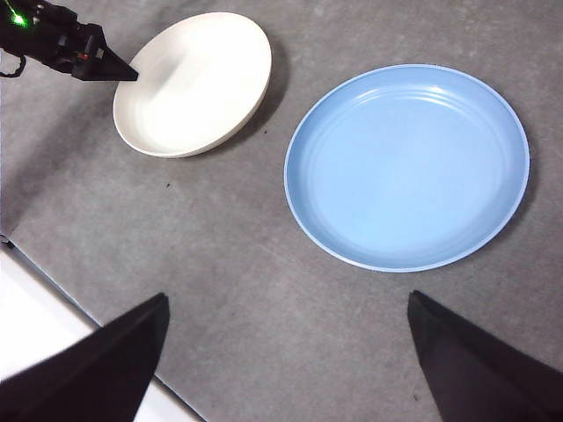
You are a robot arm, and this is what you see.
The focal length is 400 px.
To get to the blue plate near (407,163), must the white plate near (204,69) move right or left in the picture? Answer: right
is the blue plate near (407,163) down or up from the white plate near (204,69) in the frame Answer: down
